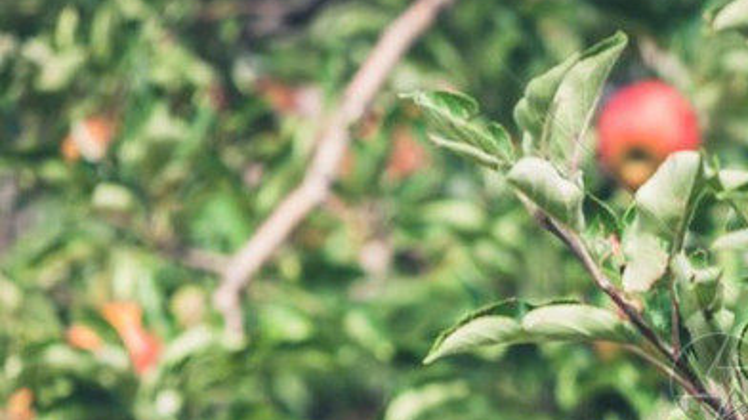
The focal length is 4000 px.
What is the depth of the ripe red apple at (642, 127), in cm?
313.0
